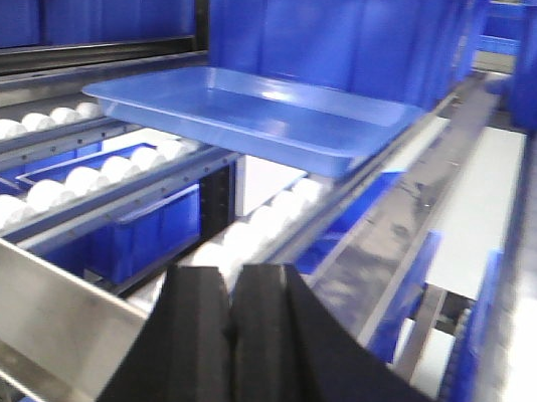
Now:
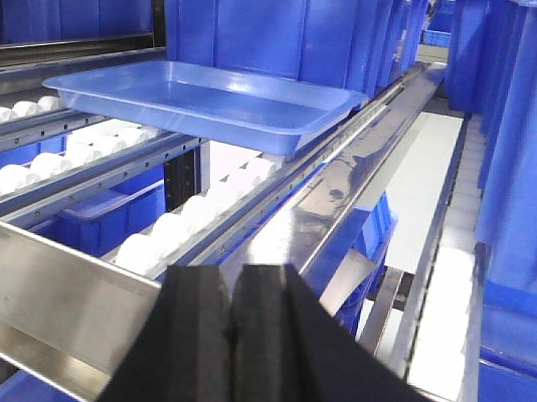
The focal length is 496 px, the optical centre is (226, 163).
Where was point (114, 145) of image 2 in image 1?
[152, 159]
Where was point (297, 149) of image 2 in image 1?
[348, 169]
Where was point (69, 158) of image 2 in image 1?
[107, 173]
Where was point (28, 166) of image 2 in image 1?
[64, 182]
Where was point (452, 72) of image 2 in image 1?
[517, 85]
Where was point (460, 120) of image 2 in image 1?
[520, 135]
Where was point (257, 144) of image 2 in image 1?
[305, 163]
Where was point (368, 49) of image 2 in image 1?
[427, 60]
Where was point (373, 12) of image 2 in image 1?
[435, 20]
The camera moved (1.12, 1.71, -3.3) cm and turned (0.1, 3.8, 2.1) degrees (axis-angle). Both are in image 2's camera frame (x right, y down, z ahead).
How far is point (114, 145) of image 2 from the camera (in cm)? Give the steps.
Match in image 1: (152, 159)
Lens distortion: small
With the camera's turn undone = (152, 159) rotated by (-0.1, -3.8, -2.1) degrees = (118, 163)
Parallax in y = 163 − 145 = 18 px
Pixels from centre = 163 − 163 = 0 px
Depth = (focal length × move down − pixels from centre × move ahead) ÷ parallax = (496 × 1.71 − 0 × (-3.3)) ÷ 18 = (848.16 − 0) ÷ 18 = 848.16 ÷ 18 = 47.1 cm
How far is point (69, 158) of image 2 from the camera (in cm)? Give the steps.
Match in image 1: (107, 173)
Lens distortion: small
With the camera's turn undone = (107, 173) rotated by (-0.1, -3.8, -2.1) degrees = (72, 179)
Parallax in y = 179 − 158 = 21 px
Pixels from centre = 179 − 163 = 16 px
Depth = (focal length × move down − pixels from centre × move ahead) ÷ parallax = (496 × 1.71 − 16 × (-3.3)) ÷ 21 = (848.16 − (-52.8)) ÷ 21 = 900.96 ÷ 21 = 42.9 cm
